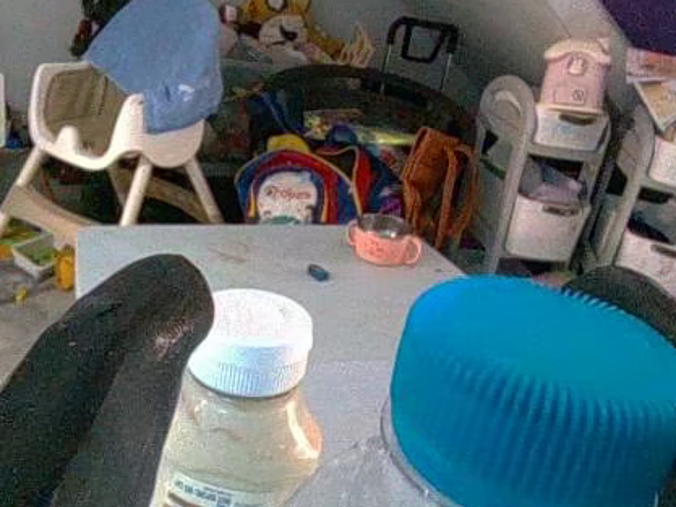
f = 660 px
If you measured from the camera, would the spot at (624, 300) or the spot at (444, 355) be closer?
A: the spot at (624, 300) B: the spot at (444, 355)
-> B: the spot at (444, 355)
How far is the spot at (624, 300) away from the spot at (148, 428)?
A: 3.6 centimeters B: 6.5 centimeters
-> B: 6.5 centimeters
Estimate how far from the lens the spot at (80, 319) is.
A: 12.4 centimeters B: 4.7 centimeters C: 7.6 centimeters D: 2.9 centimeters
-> C: 7.6 centimeters
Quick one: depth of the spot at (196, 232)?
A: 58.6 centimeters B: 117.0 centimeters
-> B: 117.0 centimeters
